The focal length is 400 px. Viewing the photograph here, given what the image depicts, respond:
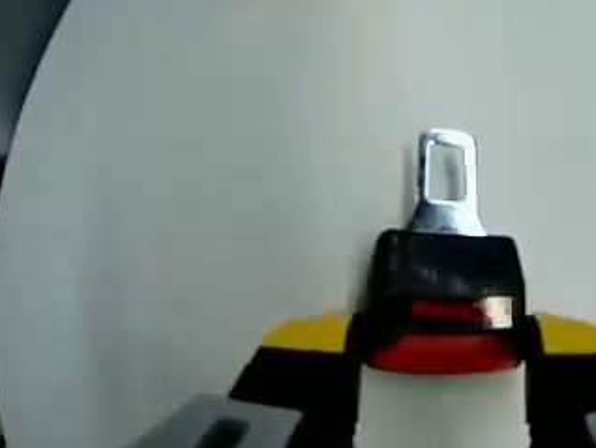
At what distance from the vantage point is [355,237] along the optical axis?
0.15 meters

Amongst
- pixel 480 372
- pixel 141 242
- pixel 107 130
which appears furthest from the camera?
pixel 107 130

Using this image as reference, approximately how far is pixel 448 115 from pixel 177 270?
13.1 centimetres

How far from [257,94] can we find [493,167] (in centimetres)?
10.9

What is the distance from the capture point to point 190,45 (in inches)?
7.49

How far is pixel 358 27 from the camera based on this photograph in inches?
7.03

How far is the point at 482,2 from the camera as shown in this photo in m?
0.17

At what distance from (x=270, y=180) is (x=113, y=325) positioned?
0.09m

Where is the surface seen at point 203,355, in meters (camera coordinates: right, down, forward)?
(-0.038, 0.050, 0.144)

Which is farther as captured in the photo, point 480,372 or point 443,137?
point 443,137

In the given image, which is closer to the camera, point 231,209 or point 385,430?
point 385,430

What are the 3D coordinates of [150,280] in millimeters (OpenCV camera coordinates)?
(-61, 25, 155)

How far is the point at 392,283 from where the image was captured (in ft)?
0.38

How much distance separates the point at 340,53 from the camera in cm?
17.5

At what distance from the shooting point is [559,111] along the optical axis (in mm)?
148

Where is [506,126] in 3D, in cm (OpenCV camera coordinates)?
(9.0, -4.1, 15.1)

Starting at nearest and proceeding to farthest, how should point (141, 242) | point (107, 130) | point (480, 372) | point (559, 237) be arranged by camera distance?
point (480, 372), point (559, 237), point (141, 242), point (107, 130)

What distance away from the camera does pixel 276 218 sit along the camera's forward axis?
0.15 m

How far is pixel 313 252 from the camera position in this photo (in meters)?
0.15

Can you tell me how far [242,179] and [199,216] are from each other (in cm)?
2.4

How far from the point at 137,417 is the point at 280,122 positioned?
140 millimetres

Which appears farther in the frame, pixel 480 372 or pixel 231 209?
pixel 231 209

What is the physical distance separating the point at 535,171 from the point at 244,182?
0.12 metres
